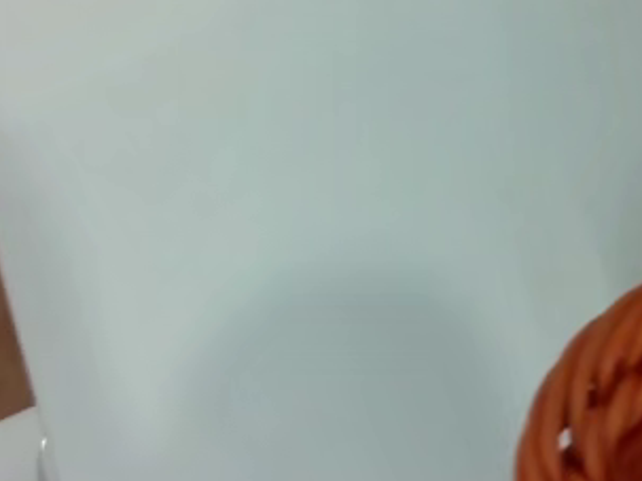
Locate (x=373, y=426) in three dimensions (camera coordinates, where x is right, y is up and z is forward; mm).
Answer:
(12, -41, 285)

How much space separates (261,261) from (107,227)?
0.041 meters

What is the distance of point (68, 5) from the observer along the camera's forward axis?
1.096 ft

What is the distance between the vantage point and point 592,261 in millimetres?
277

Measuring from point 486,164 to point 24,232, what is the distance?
0.116 meters

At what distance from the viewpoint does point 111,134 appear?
0.322 m

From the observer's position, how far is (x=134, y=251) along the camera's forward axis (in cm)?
31.3

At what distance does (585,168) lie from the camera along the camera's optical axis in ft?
0.925

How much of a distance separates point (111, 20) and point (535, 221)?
12.1 centimetres

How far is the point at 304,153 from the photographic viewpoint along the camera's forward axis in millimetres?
304

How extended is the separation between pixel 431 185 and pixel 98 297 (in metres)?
0.085

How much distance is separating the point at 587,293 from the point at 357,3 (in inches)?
3.58

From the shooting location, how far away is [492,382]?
278 mm

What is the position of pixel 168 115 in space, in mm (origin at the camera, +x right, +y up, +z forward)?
(-37, 31, 318)

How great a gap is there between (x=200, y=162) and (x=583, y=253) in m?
0.096

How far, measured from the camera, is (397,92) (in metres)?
0.300

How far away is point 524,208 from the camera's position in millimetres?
285

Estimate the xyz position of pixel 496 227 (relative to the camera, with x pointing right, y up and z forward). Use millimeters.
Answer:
(39, 3, 286)
